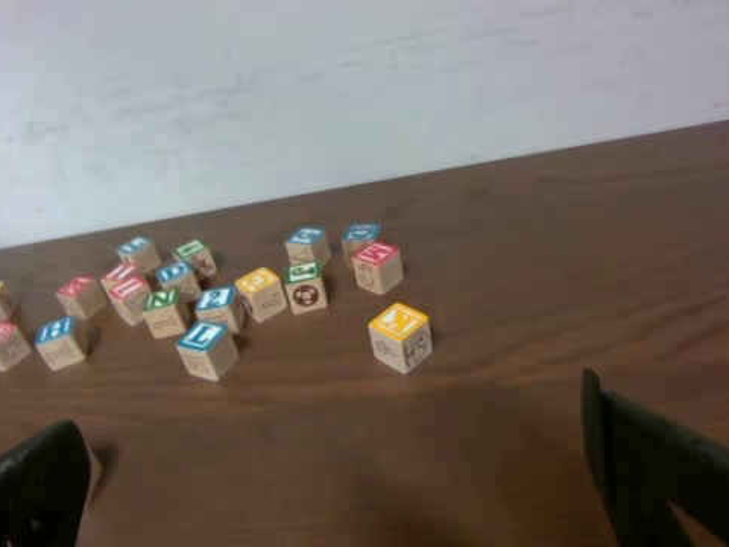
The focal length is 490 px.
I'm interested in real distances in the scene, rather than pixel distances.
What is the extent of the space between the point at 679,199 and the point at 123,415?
0.495m

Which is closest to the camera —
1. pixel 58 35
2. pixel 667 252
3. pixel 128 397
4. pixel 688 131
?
pixel 128 397

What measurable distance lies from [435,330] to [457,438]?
0.095 metres

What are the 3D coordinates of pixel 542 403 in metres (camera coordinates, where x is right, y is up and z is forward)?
(0.103, -0.076, 0.296)

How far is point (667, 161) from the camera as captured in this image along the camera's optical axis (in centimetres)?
52.3

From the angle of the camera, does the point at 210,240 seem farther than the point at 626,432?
Yes

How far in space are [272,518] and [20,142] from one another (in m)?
0.572

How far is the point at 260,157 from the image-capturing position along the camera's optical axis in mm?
587

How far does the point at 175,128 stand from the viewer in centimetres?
56.6

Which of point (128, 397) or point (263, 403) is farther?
point (128, 397)

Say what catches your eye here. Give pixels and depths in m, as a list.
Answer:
- lone yellow block (400, 335): 0.319 m

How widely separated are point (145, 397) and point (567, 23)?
1.759 feet

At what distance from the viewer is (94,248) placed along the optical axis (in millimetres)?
596

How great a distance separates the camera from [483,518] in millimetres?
244

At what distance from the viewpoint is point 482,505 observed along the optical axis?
9.83 inches

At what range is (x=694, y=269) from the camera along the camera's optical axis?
0.375 m

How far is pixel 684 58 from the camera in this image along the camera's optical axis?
1.784 ft

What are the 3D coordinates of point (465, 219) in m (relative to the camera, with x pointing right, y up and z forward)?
(0.098, 0.053, 0.493)
